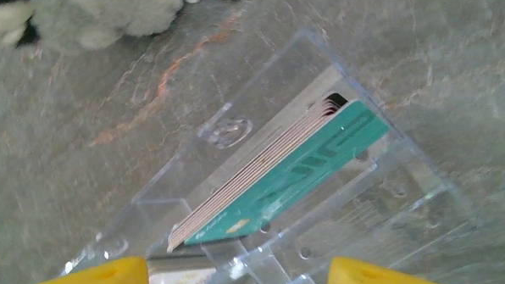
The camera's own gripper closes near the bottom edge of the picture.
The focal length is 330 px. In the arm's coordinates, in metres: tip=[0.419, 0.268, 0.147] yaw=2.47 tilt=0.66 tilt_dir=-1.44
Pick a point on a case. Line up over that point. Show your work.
Case: at (362, 236)
Going straight down, the gripper lands at: (337, 203)
Error right in the picture: about 0.014 m
Error up in the picture: about -0.019 m
Picture right, in the arm's axes = (cos(yaw), sin(yaw)) = (cos(2.47), sin(2.47)) = (-0.783, 0.622)
Picture up, in the arm's axes = (-sin(yaw), cos(yaw)) = (-0.622, -0.783)
Move = error right * picture right + error up * picture up = 0.014 * (-0.783, 0.622) + (-0.019) * (-0.622, -0.783) = (0.001, 0.024) m
New position = tip + move = (0.419, 0.268) + (0.001, 0.024) = (0.420, 0.292) m
Distance to move = sqrt(0.001^2 + 0.024^2) = 0.024 m
Lined up already (within 0.02 m)? 0.024 >= 0.02, so no
